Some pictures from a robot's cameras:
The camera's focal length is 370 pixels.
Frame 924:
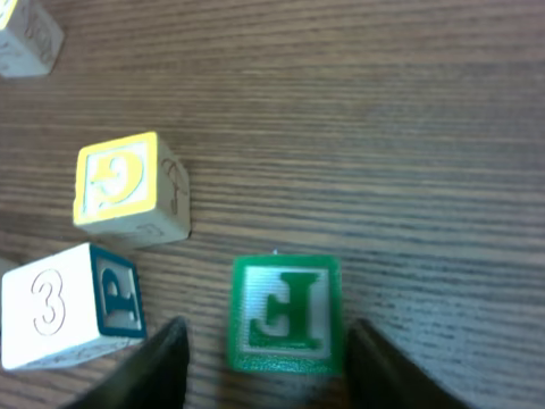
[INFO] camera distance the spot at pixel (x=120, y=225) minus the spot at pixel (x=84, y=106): -6 cm
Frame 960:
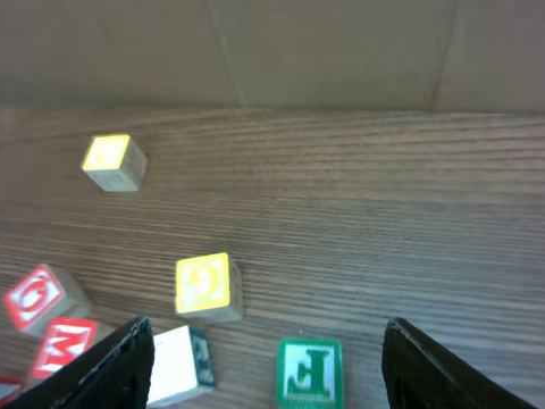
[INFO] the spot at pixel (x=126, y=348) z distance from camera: 8 cm
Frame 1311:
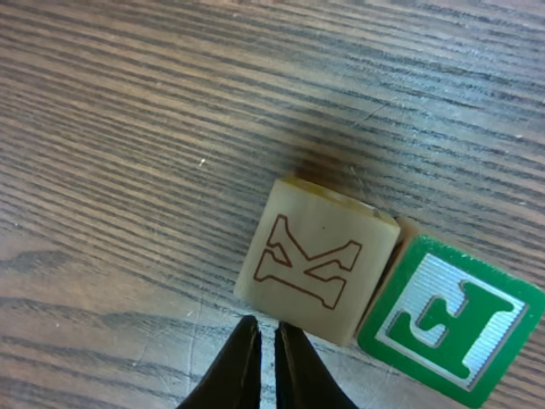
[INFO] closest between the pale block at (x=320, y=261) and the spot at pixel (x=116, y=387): the pale block at (x=320, y=261)
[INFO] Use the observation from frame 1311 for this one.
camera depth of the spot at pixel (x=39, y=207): 13 cm
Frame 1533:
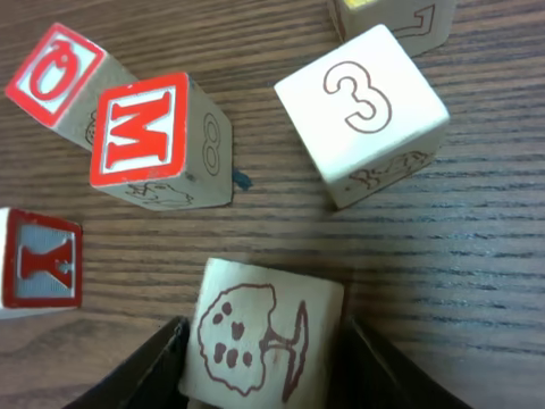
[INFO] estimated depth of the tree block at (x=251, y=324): 8 cm
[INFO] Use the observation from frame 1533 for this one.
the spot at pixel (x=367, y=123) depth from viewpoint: 8 cm
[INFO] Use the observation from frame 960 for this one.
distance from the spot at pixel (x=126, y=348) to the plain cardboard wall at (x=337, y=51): 22 cm
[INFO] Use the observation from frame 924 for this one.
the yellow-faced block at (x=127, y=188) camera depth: 12 cm
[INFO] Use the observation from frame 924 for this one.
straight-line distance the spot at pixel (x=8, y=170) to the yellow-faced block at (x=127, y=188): 10 cm
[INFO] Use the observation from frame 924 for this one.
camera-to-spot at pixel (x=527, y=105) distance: 14 cm
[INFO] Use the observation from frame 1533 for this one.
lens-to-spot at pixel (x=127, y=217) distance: 13 cm
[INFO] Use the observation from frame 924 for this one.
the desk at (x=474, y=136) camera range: 14 cm
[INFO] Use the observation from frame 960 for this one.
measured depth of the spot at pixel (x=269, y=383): 19 cm
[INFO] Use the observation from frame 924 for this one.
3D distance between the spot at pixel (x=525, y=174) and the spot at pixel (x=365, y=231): 6 cm
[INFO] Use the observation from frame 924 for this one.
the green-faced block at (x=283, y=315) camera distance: 10 cm
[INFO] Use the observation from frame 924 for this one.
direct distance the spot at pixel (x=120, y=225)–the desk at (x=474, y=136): 13 cm
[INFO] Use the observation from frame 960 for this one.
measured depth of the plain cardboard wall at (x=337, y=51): 24 cm
